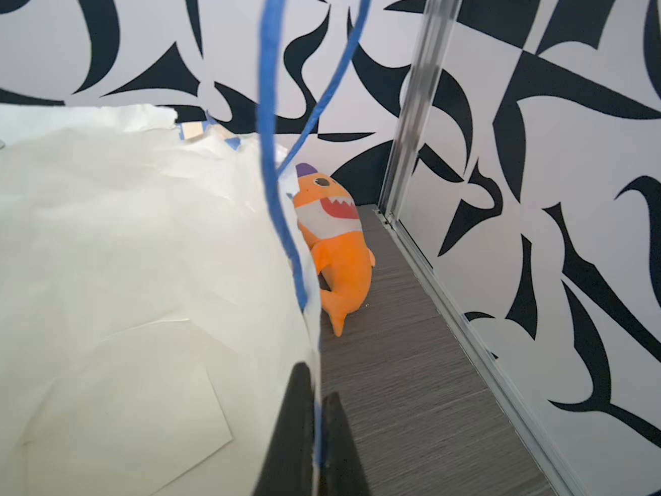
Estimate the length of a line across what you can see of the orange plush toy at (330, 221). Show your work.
Real span: about 20.3 cm
Edges: (316, 169), (356, 309)
Span in pixels = sqrt((356 - 316)^2 + (309 - 169)^2) = 146 px
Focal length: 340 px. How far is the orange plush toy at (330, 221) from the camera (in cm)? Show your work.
Distance = focal length * real span / span in pixels = 340 * 20.3 / 146 = 47.3 cm
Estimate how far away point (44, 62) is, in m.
0.382
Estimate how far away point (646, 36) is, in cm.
28.1
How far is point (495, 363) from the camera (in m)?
0.470
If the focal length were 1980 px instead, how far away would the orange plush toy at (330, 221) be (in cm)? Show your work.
Distance = focal length * real span / span in pixels = 1980 * 20.3 / 146 = 275.3 cm
